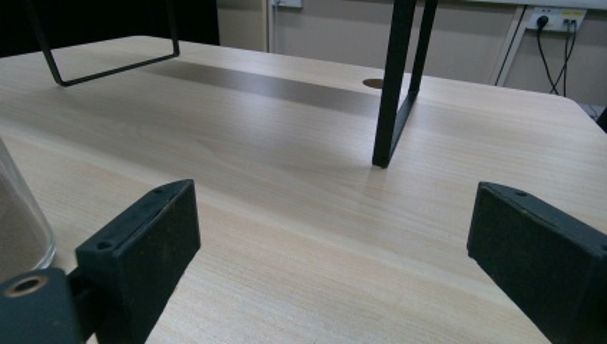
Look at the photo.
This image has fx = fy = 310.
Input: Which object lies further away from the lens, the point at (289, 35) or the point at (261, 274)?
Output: point at (289, 35)
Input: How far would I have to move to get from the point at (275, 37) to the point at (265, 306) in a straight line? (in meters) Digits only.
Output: 1.63
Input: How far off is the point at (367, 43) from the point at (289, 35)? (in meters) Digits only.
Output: 0.40
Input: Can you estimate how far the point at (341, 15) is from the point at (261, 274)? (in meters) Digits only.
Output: 1.45
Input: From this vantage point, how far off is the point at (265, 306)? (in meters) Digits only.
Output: 0.13
